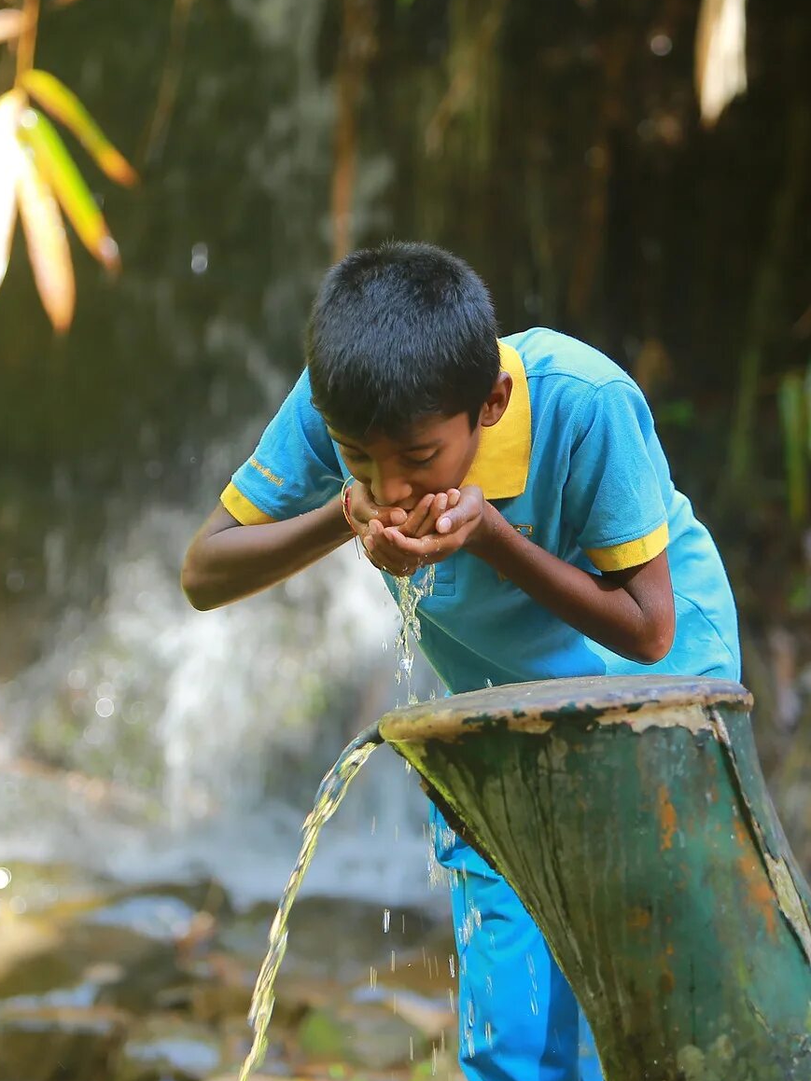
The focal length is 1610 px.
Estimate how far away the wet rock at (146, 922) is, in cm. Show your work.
Edge pixels: (90, 911), (186, 936)
Physical size ≈ 31.4 cm
Apparent size = √((186 − 90)² + (936 − 911)²) = 99 px
Depth = focal length × physical size / apparent size = 1610 × 31.4 / 99 = 510.6 cm
